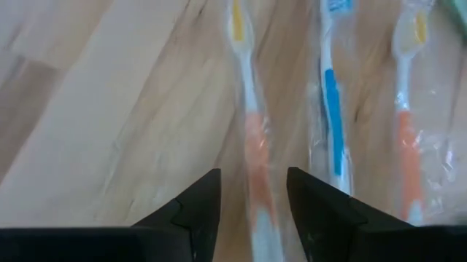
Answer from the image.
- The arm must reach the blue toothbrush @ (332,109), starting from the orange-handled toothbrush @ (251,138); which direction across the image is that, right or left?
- Right
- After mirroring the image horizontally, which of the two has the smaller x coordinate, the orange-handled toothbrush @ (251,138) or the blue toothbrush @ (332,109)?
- The blue toothbrush
